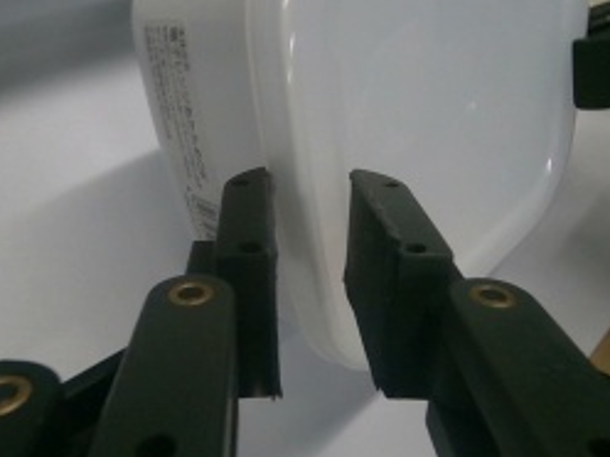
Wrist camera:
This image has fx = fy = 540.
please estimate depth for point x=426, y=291 approximately 8.0 cm
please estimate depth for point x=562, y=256 approximately 25.6 cm
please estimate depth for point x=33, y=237 approximately 15.4 cm
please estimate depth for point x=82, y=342 approximately 14.7 cm
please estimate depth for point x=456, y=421 approximately 7.7 cm
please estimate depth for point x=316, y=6 approximately 10.3 cm
